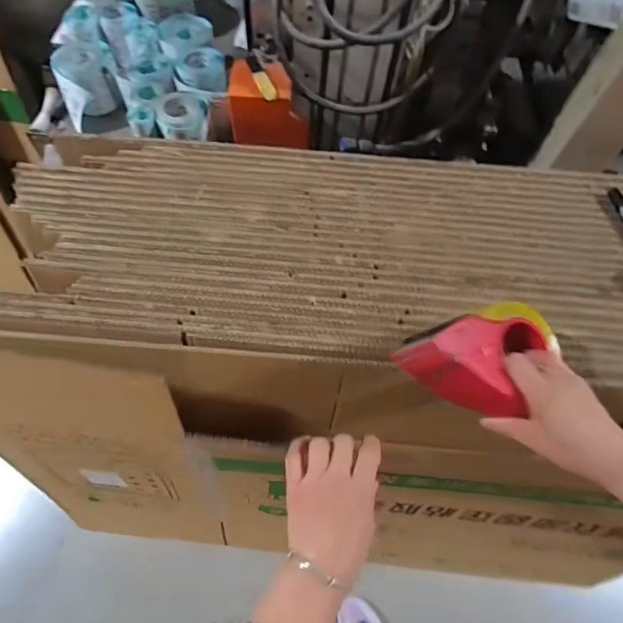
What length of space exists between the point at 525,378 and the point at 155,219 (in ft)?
1.573

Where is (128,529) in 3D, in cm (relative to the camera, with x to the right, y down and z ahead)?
(-44.1, 52.3, 102.6)

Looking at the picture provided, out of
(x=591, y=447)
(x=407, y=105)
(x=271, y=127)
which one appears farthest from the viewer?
(x=407, y=105)

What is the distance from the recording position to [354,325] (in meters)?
0.544

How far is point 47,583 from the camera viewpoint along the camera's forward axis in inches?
62.63

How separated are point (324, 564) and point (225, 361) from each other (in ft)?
0.843

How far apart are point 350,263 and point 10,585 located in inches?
72.69

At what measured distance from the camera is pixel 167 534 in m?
1.068

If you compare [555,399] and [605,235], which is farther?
[605,235]

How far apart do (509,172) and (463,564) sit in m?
0.943

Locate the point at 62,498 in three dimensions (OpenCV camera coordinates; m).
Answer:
(-0.582, 0.436, 0.990)

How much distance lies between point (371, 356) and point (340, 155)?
1.021 ft

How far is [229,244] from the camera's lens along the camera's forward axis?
57.1cm

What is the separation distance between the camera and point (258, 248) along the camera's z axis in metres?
0.572

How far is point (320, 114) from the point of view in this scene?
676 mm

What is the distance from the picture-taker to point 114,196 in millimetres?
598

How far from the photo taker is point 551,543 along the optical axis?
104.2cm

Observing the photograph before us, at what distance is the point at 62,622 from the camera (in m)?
1.578

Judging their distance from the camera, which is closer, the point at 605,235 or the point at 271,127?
the point at 605,235

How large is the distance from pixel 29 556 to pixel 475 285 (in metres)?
1.910

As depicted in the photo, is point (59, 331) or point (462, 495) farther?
point (462, 495)

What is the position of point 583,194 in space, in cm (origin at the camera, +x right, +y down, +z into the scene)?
(37.3, -16.1, 63.0)

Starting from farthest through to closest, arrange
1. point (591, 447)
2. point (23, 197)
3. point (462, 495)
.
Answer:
point (462, 495) > point (23, 197) > point (591, 447)
